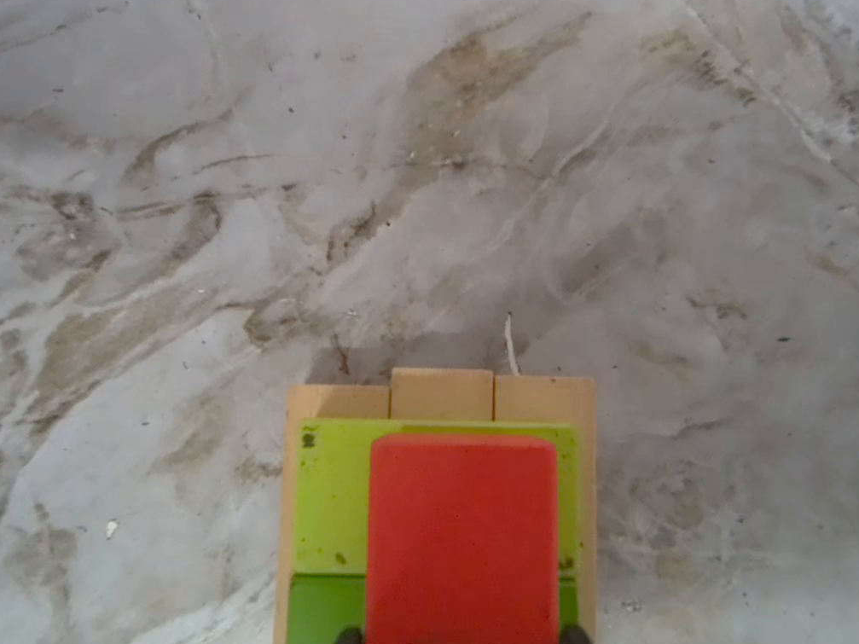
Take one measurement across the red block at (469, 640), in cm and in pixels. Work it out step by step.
True size: about 2.8 cm
Edges: (365, 640), (557, 641)
Size in the image = sqrt((557 - 365)^2 + (641 - 640)^2) = 192 px
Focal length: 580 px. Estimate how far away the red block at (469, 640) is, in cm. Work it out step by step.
Distance = focal length * true size / size in the image = 580 * 2.8 / 192 = 8.5 cm
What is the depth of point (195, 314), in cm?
15.4
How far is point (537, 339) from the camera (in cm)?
15.5
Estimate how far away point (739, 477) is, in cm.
15.1
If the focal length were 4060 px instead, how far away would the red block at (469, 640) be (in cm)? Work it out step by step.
Distance = focal length * true size / size in the image = 4060 * 2.8 / 192 = 59.2 cm
